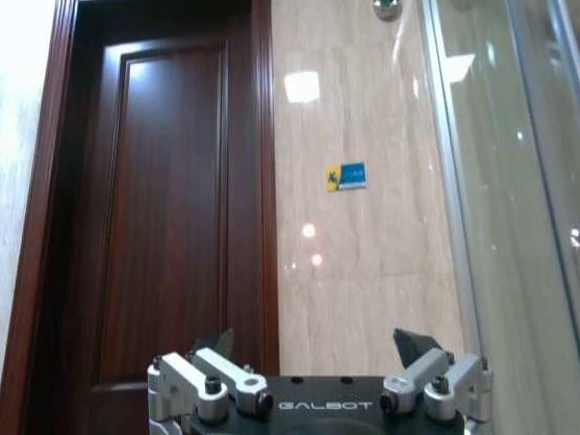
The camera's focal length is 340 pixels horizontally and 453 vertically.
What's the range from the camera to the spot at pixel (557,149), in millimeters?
The spot at pixel (557,149) sits about 601 millimeters away.
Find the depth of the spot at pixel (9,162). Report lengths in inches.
About 45.0 inches.
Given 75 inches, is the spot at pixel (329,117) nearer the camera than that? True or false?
true
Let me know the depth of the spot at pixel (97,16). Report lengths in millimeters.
That's 1292 millimeters.
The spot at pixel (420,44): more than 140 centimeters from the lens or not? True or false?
false
